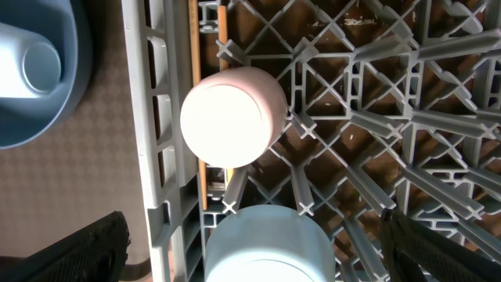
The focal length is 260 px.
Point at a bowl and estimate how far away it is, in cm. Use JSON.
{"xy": [266, 247], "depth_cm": 18.4}
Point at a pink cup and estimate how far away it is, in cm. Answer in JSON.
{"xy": [231, 117], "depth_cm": 14.7}
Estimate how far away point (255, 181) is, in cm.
25.1
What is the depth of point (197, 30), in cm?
22.3
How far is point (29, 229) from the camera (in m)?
0.311
